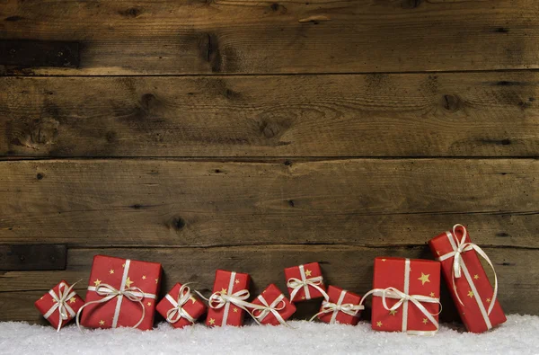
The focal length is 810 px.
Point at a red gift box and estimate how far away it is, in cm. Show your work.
Pixel: (467, 279)
Endpoints: (446, 232), (488, 329)
Size in the image = sqrt((488 - 446)^2 + (329 - 232)^2) = 106 px
Real size: about 17.0 cm
Depth = focal length * real size / size in the image = 810 * 17.0 / 106 = 129.9 cm
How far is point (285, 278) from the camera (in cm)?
139.5
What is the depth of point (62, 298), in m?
1.358
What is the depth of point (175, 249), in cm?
140.8
